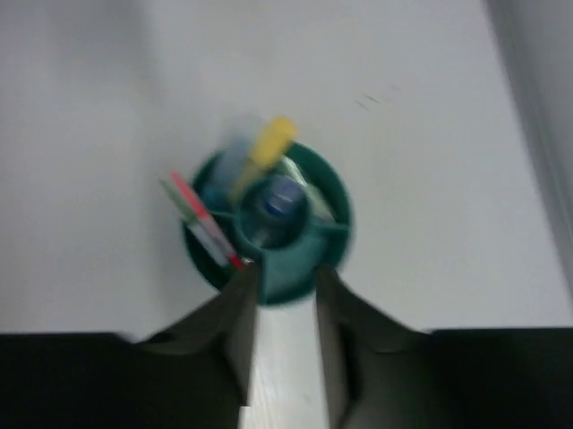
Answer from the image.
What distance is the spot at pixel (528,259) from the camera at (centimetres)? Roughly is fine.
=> 45 centimetres
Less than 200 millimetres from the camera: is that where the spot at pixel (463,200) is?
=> no
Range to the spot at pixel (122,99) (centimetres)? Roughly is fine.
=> 38 centimetres
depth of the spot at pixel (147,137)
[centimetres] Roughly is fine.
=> 38 centimetres
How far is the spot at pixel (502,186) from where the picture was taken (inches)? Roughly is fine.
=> 18 inches
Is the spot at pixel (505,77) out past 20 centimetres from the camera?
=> yes
